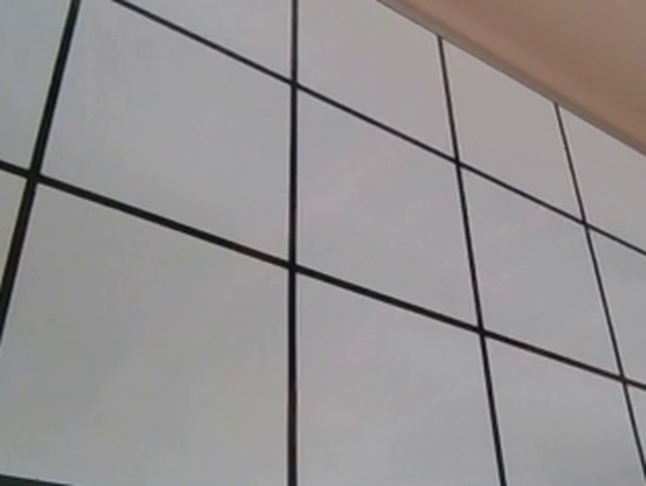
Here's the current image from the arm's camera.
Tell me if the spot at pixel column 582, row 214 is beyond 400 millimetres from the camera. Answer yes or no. Yes.
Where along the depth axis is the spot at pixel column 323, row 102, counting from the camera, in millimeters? ~386 millimetres.
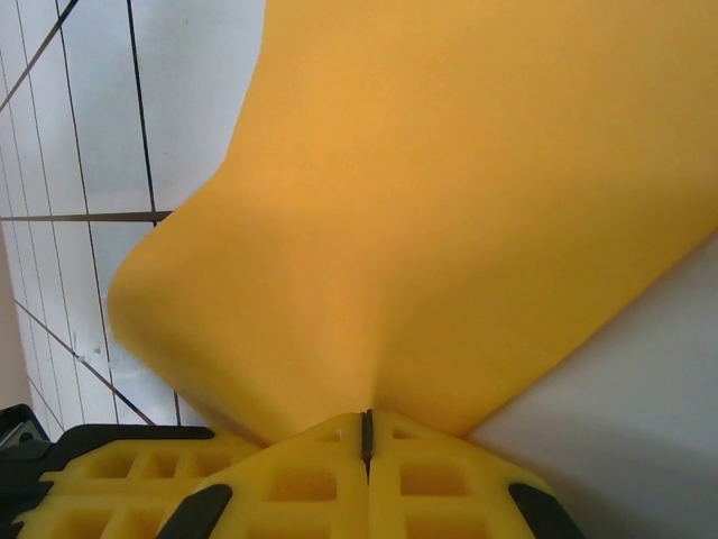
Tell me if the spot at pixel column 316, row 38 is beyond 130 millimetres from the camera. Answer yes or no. No.
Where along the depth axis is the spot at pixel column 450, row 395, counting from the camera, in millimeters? ~83 millimetres.
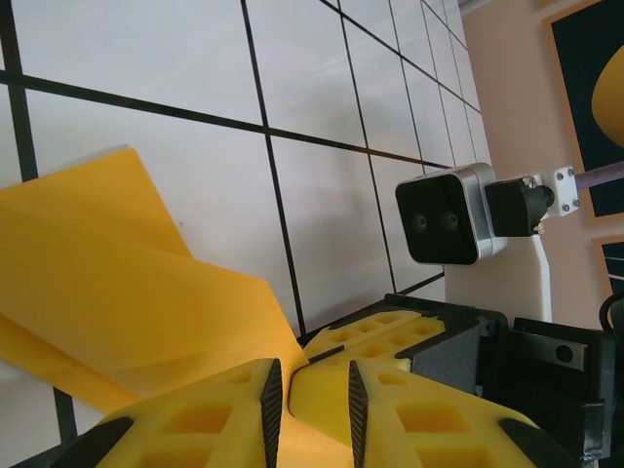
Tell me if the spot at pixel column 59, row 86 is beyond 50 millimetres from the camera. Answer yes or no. Yes.
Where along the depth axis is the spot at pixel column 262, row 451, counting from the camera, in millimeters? ~74 millimetres.
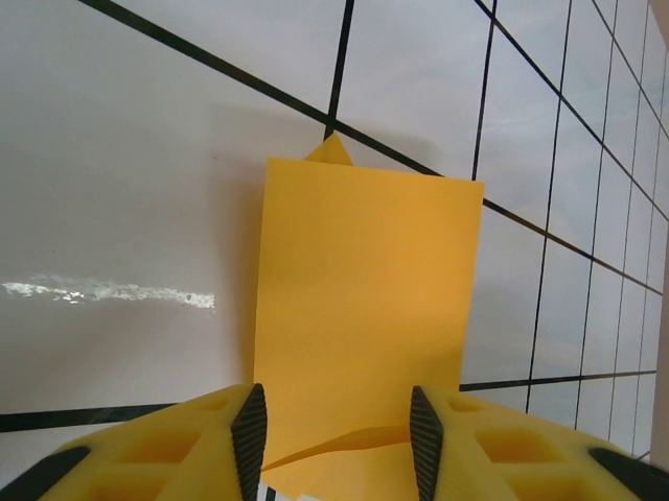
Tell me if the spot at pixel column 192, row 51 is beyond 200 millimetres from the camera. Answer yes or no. No.
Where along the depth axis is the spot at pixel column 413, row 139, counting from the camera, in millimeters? ~181 millimetres.
